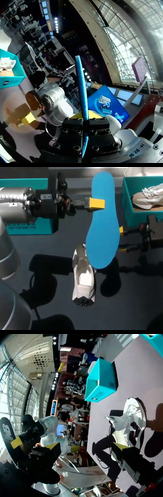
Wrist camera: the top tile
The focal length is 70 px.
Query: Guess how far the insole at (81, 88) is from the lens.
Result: 8 cm
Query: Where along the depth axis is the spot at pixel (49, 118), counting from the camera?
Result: 38 cm
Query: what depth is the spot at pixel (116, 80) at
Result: 547 cm
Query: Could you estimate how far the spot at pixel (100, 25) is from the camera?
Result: 377 cm
